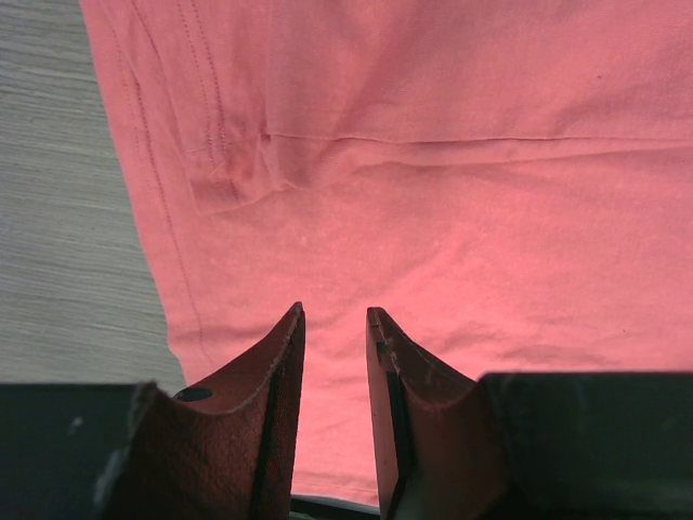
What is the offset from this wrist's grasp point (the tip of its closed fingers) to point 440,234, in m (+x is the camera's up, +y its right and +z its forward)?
(0.032, 0.049, 0.062)

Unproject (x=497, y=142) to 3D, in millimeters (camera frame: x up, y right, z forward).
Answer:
(51, 64, 181)

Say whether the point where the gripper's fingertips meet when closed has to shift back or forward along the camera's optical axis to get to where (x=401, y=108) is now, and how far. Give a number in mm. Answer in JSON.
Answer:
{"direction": "forward", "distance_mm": 19}

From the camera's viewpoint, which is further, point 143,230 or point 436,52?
point 143,230

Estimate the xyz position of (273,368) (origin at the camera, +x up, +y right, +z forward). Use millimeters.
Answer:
(-22, -15, 89)

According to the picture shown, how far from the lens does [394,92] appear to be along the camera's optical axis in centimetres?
16.7

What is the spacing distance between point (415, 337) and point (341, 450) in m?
0.109

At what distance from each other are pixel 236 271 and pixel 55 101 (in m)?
0.120

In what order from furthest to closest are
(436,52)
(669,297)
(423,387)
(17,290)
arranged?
(17,290) → (669,297) → (436,52) → (423,387)

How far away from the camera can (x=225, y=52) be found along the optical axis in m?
0.182

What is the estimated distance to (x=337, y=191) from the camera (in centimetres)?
20.7

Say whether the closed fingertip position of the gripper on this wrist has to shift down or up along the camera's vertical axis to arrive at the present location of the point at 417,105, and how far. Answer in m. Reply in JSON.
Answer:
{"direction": "up", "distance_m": 0.080}

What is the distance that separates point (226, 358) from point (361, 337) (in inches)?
3.38

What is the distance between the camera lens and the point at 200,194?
20.4cm

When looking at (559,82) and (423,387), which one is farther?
(559,82)

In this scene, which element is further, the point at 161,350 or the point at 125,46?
the point at 161,350

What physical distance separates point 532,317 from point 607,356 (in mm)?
50

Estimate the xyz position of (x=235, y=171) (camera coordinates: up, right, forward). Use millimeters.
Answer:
(43, -53, 203)

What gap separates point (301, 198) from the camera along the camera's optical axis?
0.692 ft

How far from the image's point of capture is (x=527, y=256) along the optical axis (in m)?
0.211

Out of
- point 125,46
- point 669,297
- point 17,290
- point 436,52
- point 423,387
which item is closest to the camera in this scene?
point 423,387

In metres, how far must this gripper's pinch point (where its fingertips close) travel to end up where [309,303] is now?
0.092

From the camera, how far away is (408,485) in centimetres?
6.9

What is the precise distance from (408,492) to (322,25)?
16.1 centimetres

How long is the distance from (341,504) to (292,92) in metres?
0.307

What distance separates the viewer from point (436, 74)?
0.163m

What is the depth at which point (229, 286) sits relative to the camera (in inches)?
9.46
